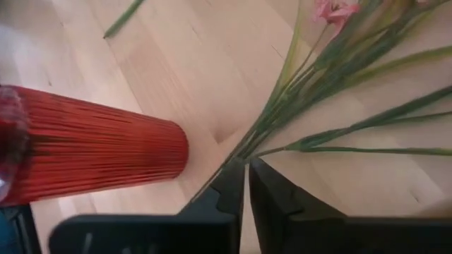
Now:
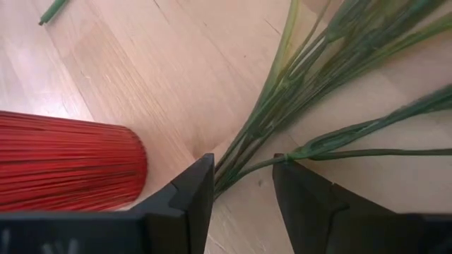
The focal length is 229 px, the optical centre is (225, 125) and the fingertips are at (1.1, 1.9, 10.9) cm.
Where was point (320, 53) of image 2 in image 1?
[310, 77]
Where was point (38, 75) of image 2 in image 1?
[99, 75]
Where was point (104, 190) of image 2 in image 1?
[159, 168]
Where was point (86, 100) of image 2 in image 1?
[136, 96]
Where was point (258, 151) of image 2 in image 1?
[264, 141]
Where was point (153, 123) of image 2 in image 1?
[187, 115]
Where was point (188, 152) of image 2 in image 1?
[212, 136]
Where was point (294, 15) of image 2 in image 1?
[294, 46]
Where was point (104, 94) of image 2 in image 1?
[151, 92]
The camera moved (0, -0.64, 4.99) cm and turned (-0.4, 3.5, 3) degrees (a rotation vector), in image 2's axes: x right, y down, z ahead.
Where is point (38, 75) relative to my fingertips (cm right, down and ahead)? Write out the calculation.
Match in image 1: (99, 75)
Lens distortion: small
Without the rotation = (99, 75) rotated by (0.4, -3.5, -3) degrees = (77, 79)
Disparity in x = 77 - 38 = 39 px
Pixels from centre = 77 - 225 = -148 px
Depth = (focal length * move right - pixels from centre * move ahead) / disparity = (229 * 0 - (-148) * 4.99) / 39 = (0 - (-738.52)) / 39 = 738.52 / 39 = 18.9 cm
Right of the camera ≈ -15.6 cm
Down from the camera ≈ -4.2 cm
Offset = (right, down, depth) - fingertips = (-15.6, -4.2, 18.9) - (1.1, 1.9, 10.9) = (-16.7, -6.1, 8.0) cm
Would the fingertips close on that exact spot? no
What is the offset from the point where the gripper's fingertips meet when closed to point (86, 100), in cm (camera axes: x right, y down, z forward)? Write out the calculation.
Match in image 1: (136, 96)
Lens distortion: small
Without the rotation = (136, 96) rotated by (0.4, -3.5, -3) degrees = (118, 99)
Disparity in x = 118 - 86 = 32 px
Pixels from centre = 118 - 225 = -107 px
Depth = (focal length * move right - pixels from centre * move ahead) / disparity = (229 * 0 - (-107) * 4.99) / 32 = (0 - (-533.93)) / 32 = 533.93 / 32 = 16.7 cm
Right of the camera = (x - centre x) * depth / focal length = (86 - 225) * 16.7 / 229 = -10.1 cm
Down from the camera = (y - centre y) * depth / focal length = (100 - 125) * 16.7 / 229 = -1.8 cm
Offset = (right, down, depth) - fingertips = (-10.1, -1.8, 16.7) - (1.1, 1.9, 10.9) = (-11.2, -3.7, 5.8) cm
Would the fingertips close on that exact spot? no
